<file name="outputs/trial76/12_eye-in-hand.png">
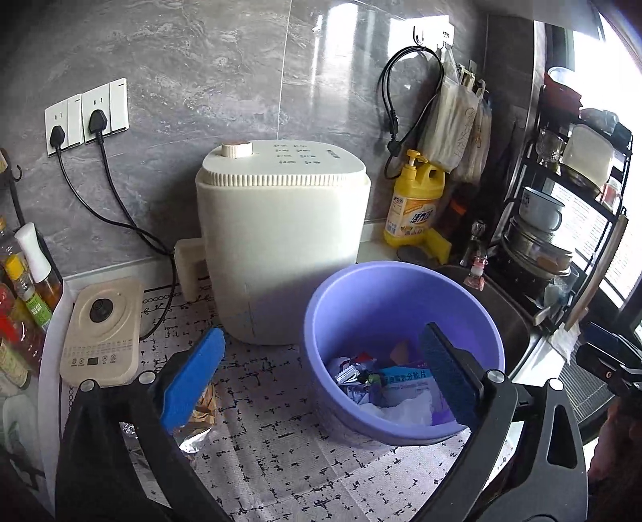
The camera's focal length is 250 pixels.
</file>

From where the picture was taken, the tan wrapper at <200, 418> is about 21.5 centimetres away.
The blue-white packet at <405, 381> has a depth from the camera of 23.6 centimetres.
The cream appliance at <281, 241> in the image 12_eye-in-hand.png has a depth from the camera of 24.2 centimetres.
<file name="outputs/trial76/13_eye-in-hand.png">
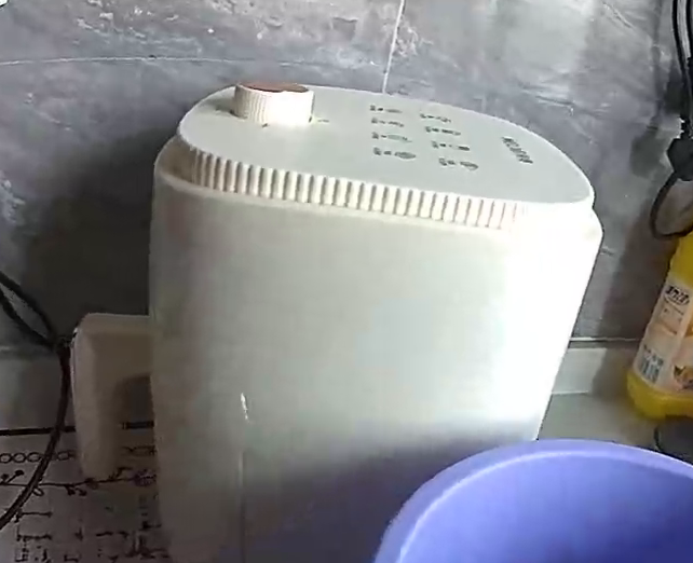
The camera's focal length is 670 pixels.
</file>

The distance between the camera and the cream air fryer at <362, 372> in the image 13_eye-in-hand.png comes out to 25.8 centimetres.
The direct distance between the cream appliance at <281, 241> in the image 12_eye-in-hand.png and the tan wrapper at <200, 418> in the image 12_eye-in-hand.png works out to 22.5 centimetres.
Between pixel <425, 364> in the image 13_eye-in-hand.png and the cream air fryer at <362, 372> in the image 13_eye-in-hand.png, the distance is 2.5 centimetres.
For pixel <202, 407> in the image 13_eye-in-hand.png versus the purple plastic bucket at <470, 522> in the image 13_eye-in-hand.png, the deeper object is pixel <202, 407> in the image 13_eye-in-hand.png.
